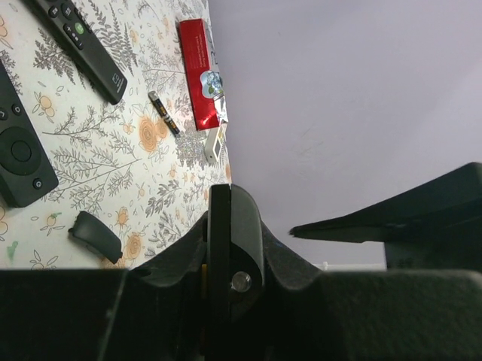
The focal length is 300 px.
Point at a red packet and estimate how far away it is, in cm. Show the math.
Pixel: (205, 83)
Opposite edges: (192, 20), (213, 127)
Apparent size = √((213 - 192)² + (127 - 20)²) = 109 px
Physical size ≈ 18.2 cm
Depth = focal length × physical size / apparent size = 300 × 18.2 / 109 = 50.1 cm
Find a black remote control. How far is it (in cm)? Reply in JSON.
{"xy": [61, 16], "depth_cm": 23.6}
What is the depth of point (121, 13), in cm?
34.1
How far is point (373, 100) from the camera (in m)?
0.69
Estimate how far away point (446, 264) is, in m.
0.17
